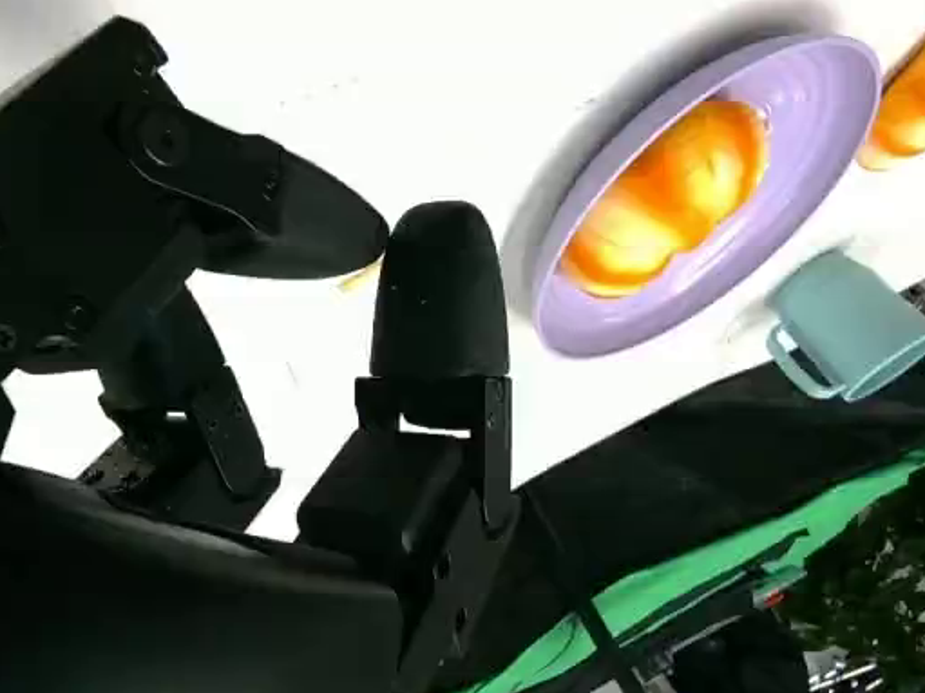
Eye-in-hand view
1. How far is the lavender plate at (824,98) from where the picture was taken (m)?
0.344 m
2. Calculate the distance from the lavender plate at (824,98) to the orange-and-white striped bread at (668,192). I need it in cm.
11.7 cm
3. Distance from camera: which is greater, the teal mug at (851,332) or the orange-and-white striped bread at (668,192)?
the teal mug
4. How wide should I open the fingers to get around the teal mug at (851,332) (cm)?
11.6 cm
